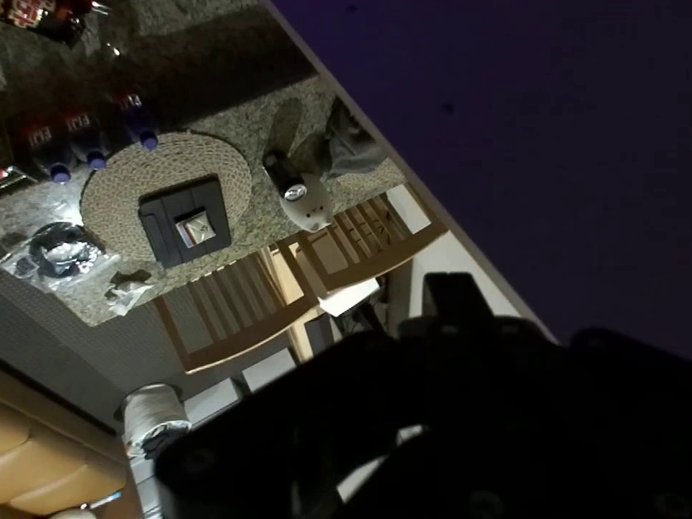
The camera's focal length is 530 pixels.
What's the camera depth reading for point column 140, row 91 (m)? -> 1.073
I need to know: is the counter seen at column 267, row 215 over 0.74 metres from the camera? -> Yes
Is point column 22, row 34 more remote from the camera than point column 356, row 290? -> No
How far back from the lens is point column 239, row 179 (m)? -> 1.236
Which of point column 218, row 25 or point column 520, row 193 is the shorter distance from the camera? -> point column 520, row 193
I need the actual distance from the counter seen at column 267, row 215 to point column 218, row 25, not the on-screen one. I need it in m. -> 0.478
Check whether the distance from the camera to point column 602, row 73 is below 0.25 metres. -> No
